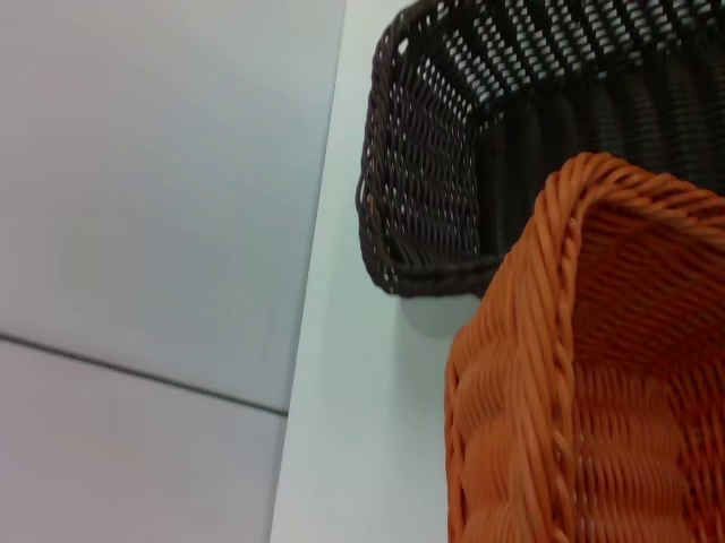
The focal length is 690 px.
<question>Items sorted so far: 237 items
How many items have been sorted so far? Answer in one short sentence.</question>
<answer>So far, 237 items have been sorted.</answer>
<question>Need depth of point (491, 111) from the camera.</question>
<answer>51.7 cm.</answer>
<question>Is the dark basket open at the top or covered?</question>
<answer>Open at the top</answer>
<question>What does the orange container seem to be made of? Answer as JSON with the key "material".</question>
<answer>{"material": "woven wicker or wicker-like plastic"}</answer>
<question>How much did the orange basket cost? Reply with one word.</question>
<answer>Unknown</answer>
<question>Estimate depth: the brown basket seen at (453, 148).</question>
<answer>49.3 cm.</answer>
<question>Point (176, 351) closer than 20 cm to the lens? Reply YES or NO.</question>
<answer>NO.</answer>
